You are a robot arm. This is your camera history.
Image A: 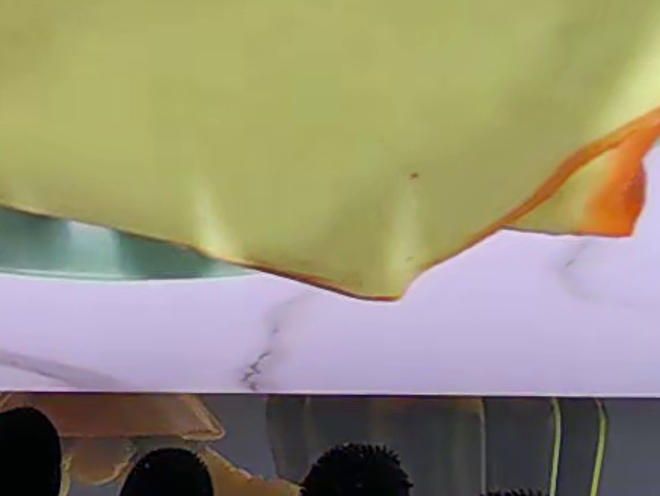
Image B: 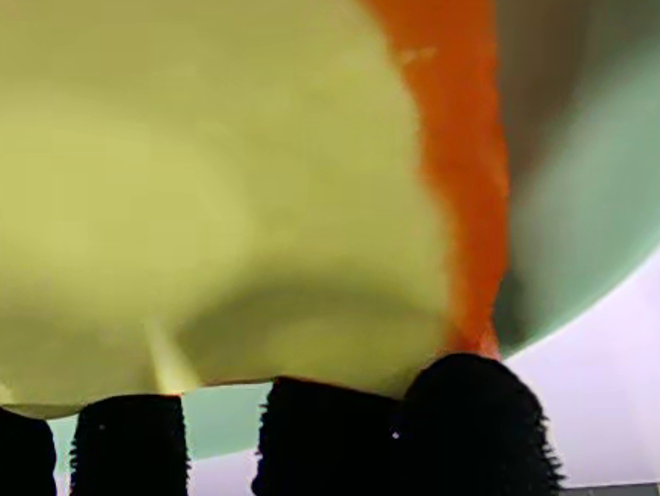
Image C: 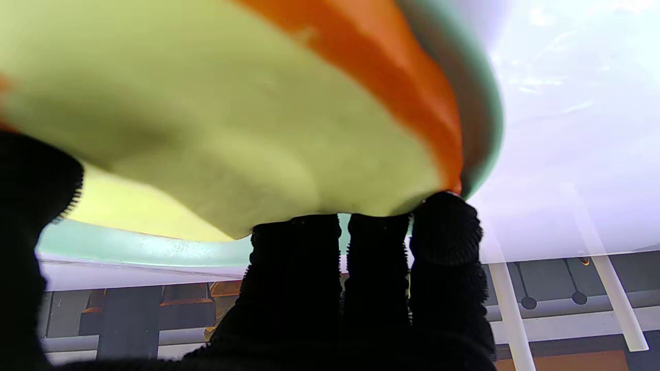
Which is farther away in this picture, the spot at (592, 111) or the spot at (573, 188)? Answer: spot at (573, 188)
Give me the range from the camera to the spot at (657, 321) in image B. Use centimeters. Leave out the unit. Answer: 20
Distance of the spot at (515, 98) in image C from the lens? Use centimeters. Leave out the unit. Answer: 9
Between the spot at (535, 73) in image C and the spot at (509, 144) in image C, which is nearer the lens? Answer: spot at (535, 73) in image C
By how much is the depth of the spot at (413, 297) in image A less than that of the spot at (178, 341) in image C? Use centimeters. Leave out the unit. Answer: 13
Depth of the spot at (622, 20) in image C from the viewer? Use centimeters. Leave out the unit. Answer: 6
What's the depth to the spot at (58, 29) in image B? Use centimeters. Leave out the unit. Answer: 6
